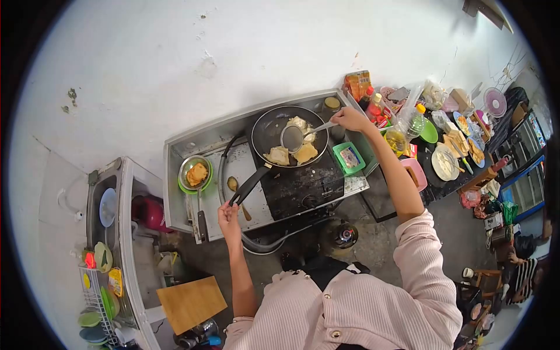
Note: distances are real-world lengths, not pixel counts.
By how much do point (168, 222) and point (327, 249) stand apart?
41.64 inches

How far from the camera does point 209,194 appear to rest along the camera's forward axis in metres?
0.71

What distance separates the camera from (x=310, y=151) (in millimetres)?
589

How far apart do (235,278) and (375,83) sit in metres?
0.95

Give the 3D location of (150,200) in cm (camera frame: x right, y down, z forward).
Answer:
(-93.0, 14.8, 98.9)

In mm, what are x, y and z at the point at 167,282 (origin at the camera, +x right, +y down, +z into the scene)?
(-959, 845, 1063)

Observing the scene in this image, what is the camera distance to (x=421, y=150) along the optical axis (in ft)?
2.29

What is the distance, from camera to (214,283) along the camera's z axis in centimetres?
112.2

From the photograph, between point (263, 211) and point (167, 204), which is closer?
point (167, 204)

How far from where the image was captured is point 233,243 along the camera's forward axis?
0.40 metres

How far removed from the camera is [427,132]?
2.176ft

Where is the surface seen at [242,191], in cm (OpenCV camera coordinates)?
(-11.2, 3.2, 47.1)

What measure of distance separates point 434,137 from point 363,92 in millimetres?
461

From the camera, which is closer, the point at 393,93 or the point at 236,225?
the point at 236,225

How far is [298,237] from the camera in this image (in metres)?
1.23

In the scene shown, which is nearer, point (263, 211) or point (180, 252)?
point (263, 211)

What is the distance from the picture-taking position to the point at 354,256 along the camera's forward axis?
1237mm

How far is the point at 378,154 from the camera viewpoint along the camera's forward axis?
13.33 inches

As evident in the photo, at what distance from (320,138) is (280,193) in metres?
0.23

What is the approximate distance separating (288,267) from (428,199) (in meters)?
1.04

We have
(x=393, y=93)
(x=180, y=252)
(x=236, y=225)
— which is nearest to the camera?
(x=236, y=225)

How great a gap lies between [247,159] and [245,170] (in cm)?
5.3

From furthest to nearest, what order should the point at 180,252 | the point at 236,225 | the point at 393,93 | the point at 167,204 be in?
the point at 180,252 > the point at 393,93 > the point at 167,204 > the point at 236,225
